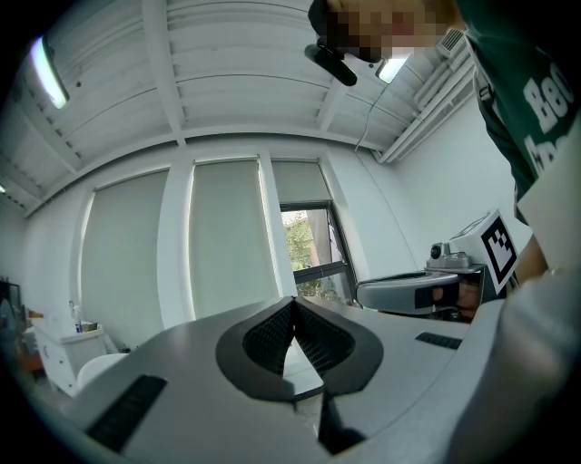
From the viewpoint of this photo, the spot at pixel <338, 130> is 1514 millimeters away.
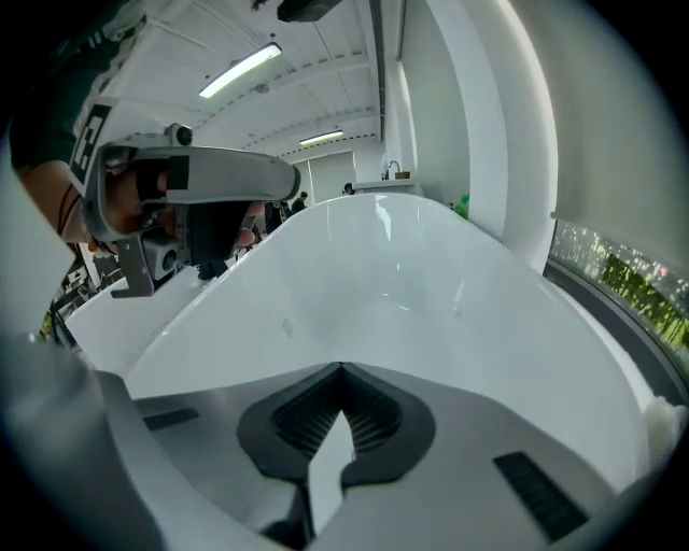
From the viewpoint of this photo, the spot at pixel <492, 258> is 280 millimeters away.
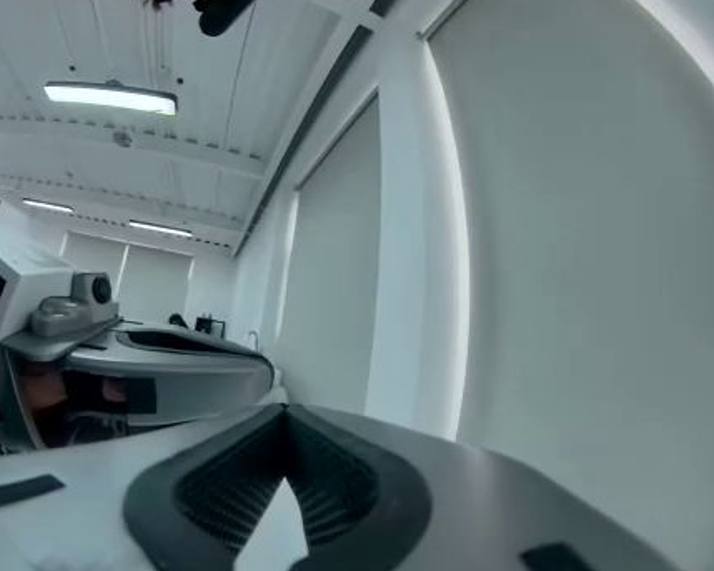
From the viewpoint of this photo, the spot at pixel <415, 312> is 664 millimeters away.
